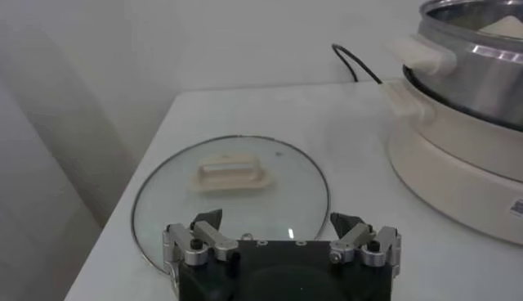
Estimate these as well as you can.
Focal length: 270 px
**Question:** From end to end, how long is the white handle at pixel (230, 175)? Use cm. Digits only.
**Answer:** 9.6

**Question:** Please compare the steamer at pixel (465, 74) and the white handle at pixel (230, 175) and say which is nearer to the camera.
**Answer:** steamer

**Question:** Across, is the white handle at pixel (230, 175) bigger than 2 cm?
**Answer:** yes

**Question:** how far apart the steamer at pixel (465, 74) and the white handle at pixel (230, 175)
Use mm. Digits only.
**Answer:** 294

